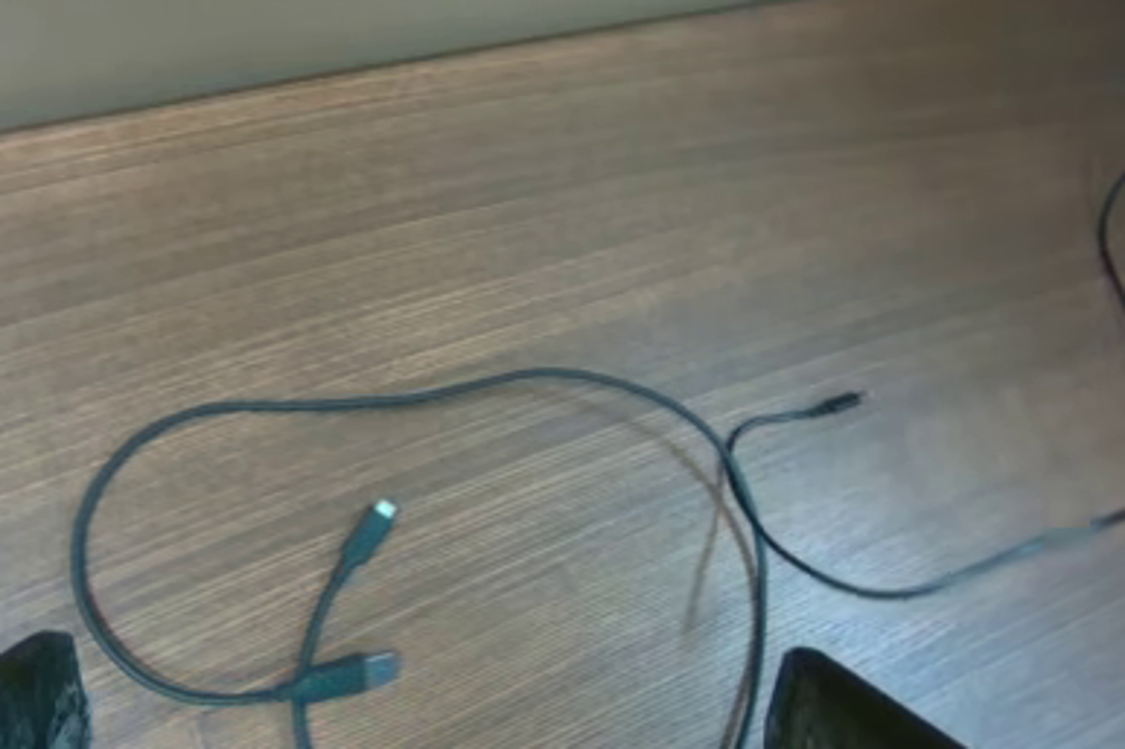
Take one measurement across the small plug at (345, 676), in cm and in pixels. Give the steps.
Actual size ≈ 4.3 cm
Edges: (294, 689), (399, 663)
Size in the image = √((399 - 294)² + (689 - 663)²) = 108 px
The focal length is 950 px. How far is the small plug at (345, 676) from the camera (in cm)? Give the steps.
Depth = focal length × actual size / size in the image = 950 × 4.3 / 108 = 37.8 cm
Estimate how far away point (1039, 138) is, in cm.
64.3
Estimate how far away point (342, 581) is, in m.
0.40
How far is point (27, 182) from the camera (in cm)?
44.1
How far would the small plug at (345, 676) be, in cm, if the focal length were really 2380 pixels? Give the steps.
Depth = focal length × actual size / size in the image = 2380 × 4.3 / 108 = 94.8 cm
